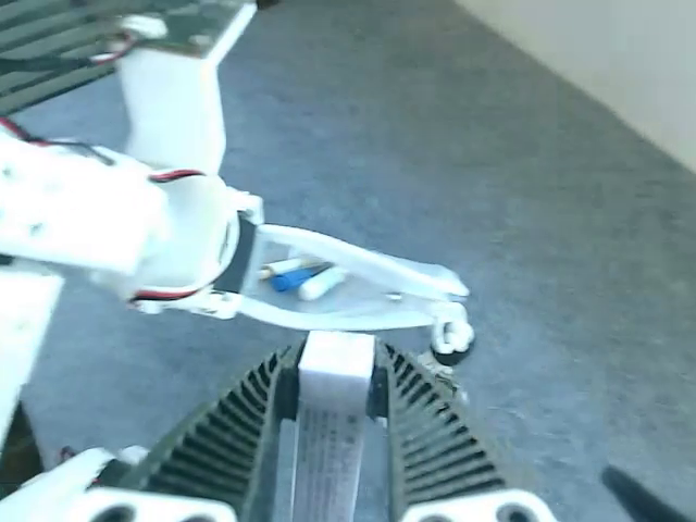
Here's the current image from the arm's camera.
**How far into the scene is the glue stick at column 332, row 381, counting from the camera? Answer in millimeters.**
Around 115 millimeters.

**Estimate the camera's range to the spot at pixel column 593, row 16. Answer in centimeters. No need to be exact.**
Looks like 50 centimeters.

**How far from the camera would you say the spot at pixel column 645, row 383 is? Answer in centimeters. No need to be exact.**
Its depth is about 38 centimeters.

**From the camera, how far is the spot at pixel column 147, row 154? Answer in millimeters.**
Estimated at 186 millimeters.

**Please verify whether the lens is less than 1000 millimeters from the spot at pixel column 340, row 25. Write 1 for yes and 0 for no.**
1

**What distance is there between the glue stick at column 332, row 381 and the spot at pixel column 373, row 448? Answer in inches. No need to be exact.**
They're about 10 inches apart.

